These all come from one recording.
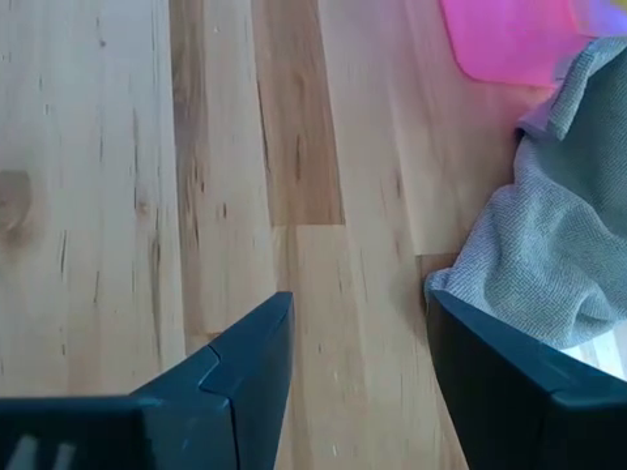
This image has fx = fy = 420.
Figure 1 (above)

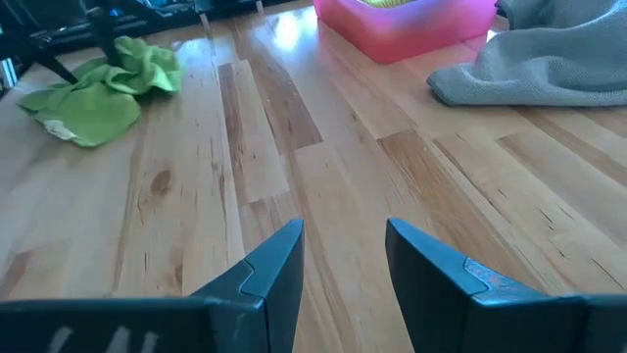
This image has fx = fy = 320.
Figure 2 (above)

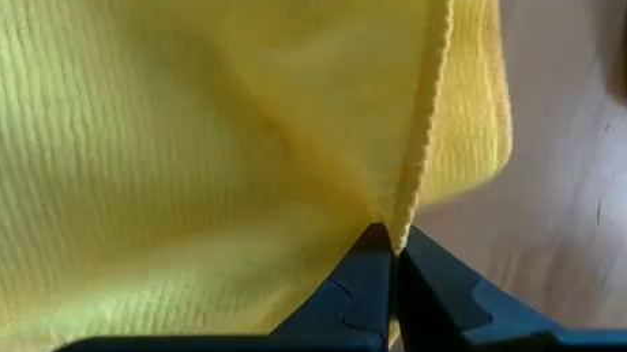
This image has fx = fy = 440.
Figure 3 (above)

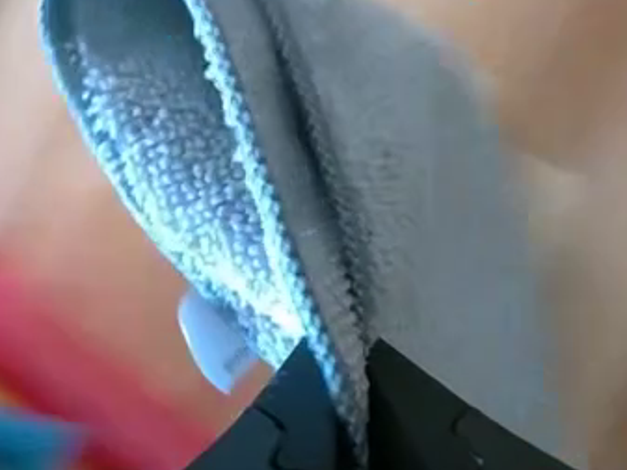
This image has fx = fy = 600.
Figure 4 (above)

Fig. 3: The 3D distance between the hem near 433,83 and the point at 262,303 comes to 3.1 in.
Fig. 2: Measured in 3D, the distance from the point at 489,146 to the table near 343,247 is 6.2 in.
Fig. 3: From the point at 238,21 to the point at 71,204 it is 2.3 in.
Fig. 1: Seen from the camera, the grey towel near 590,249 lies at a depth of 10.7 in.
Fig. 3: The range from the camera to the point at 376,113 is 4.5 in.
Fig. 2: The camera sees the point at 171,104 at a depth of 15.4 in.
